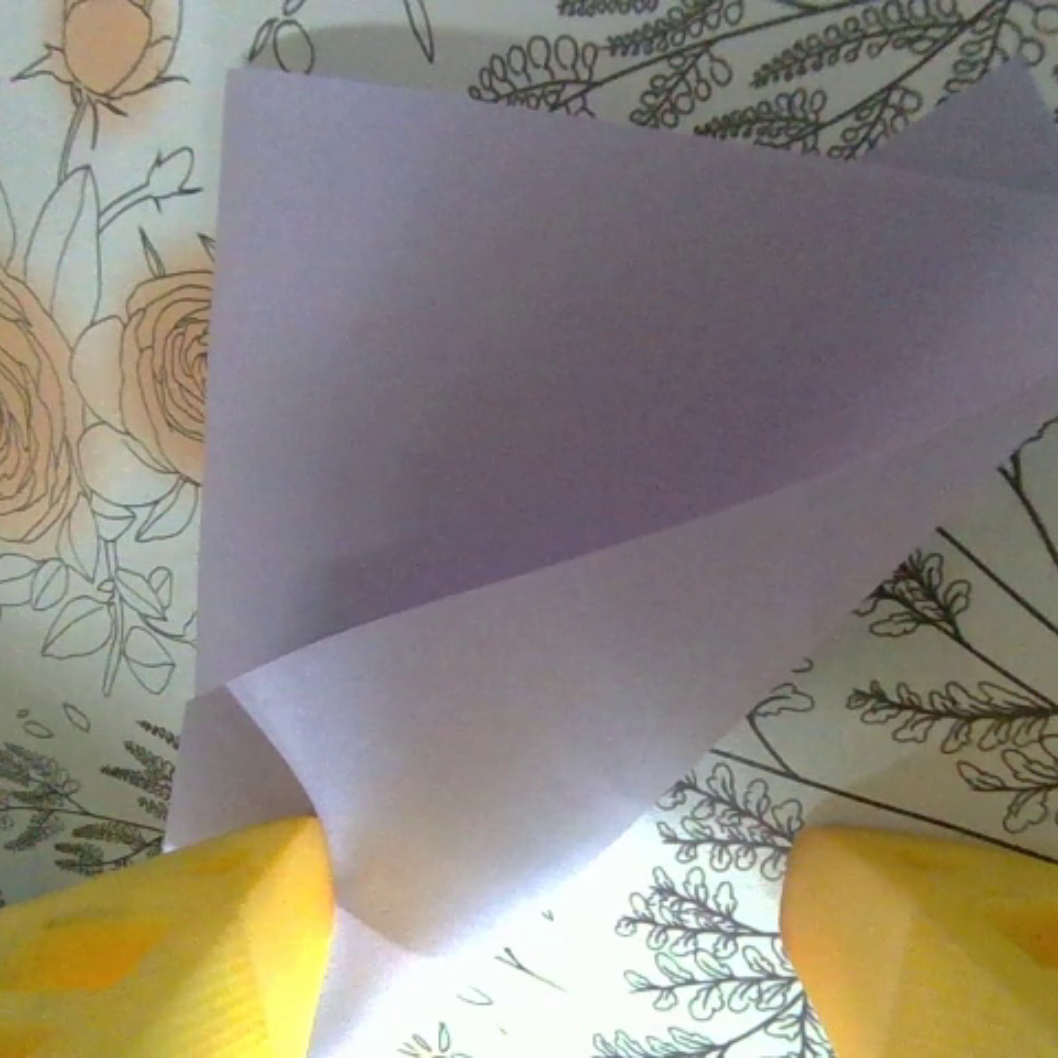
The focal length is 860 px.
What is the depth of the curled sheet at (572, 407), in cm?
8.7
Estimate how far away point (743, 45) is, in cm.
7.1
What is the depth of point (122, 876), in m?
0.077
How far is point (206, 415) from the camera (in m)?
0.103
